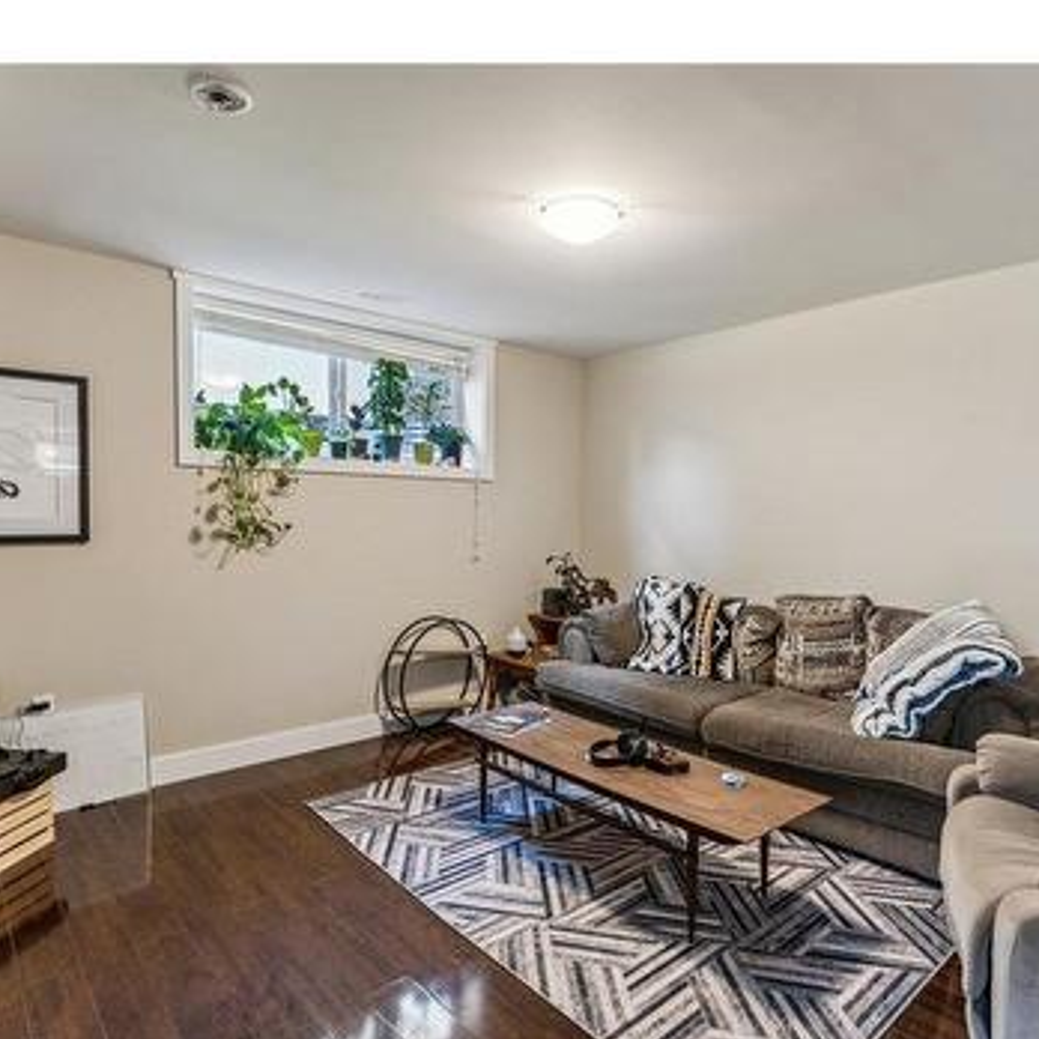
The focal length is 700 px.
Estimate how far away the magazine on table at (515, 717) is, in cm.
298.8
